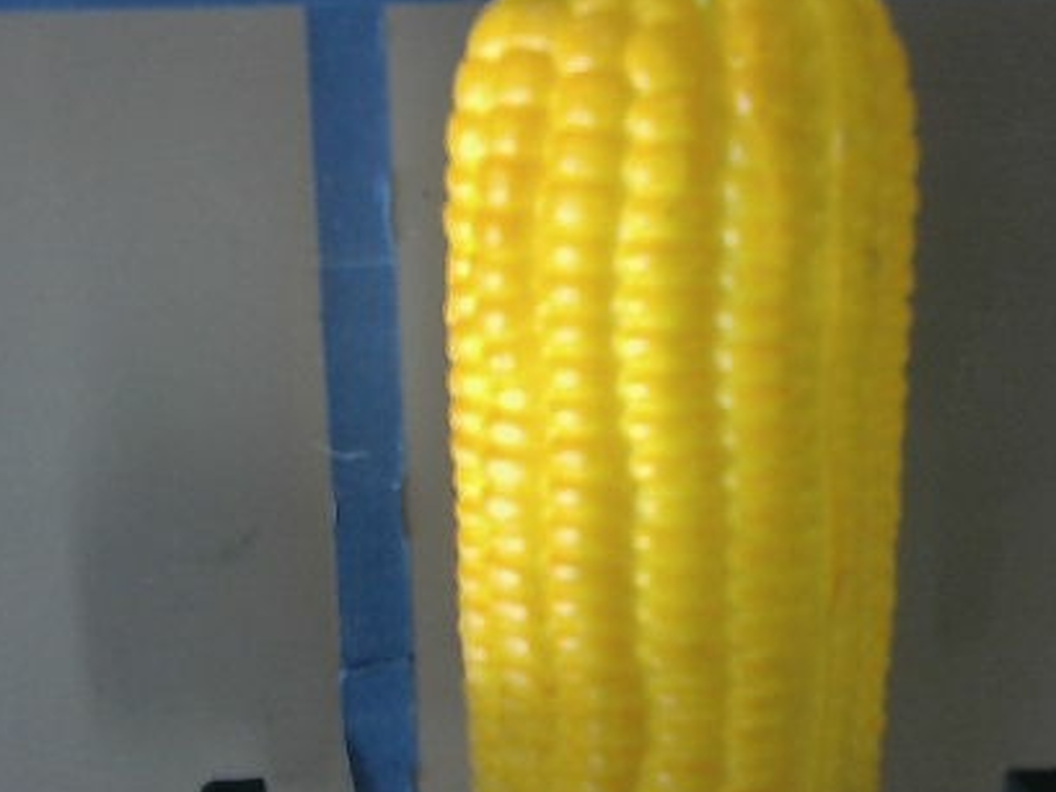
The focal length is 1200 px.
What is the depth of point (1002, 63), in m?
0.158
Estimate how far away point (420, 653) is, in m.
0.164
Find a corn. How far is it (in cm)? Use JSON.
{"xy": [684, 172], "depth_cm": 11.3}
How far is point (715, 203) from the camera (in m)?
0.113
